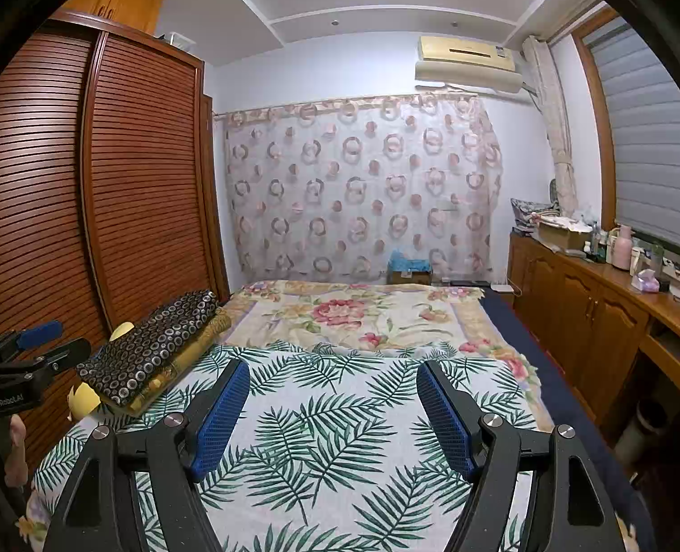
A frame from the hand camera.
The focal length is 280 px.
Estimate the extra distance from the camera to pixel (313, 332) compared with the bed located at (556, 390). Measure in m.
approx. 0.49 metres

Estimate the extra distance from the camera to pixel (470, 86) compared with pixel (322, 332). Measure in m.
approx. 0.69 metres

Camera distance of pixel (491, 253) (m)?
approx. 2.17 metres

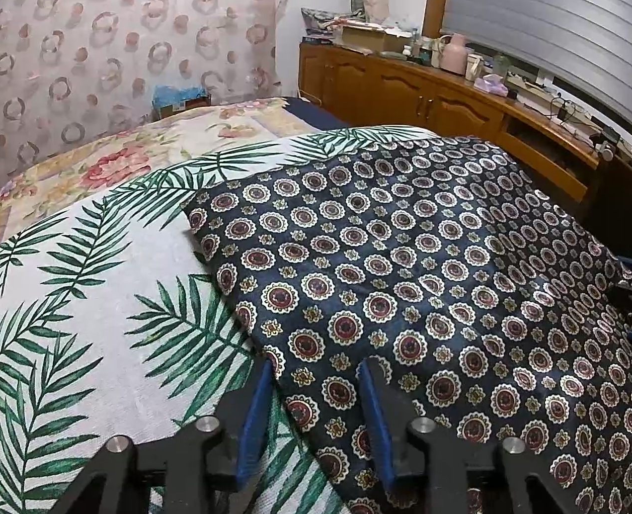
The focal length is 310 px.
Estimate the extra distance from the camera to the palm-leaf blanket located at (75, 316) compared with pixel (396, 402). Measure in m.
approx. 0.05 metres

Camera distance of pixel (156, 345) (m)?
approx. 0.13 metres

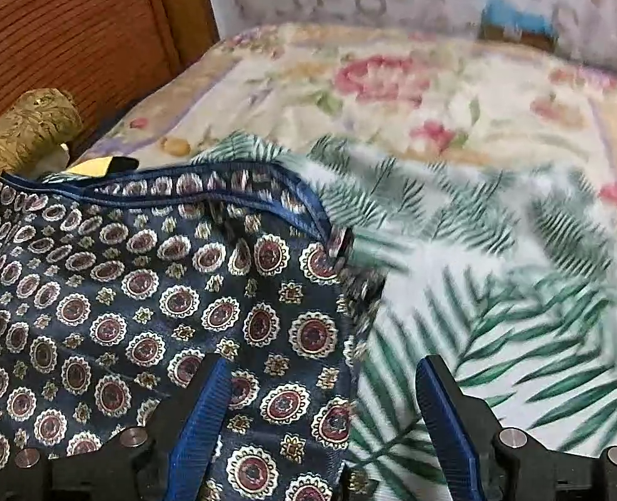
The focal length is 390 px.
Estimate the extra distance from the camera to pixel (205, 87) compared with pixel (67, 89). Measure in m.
approx. 0.22 metres

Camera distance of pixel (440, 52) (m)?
approx. 1.03 metres

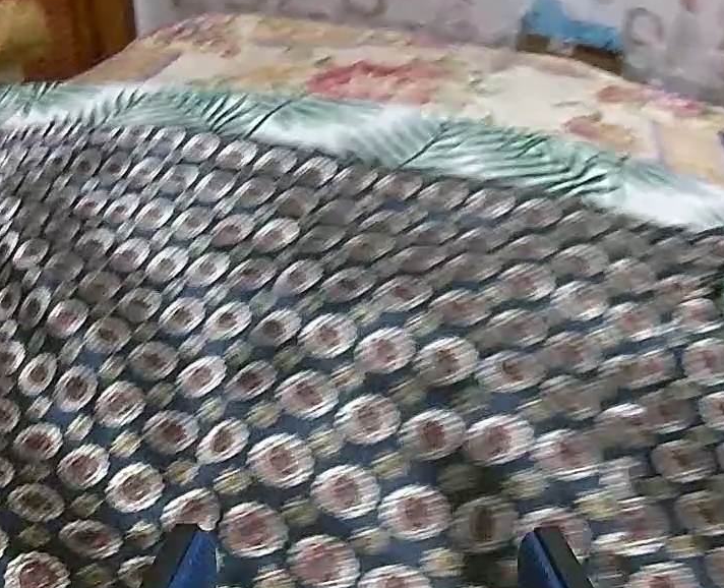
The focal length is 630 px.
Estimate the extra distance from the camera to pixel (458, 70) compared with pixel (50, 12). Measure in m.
approx. 0.22 metres

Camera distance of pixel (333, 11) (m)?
approx. 2.08 metres

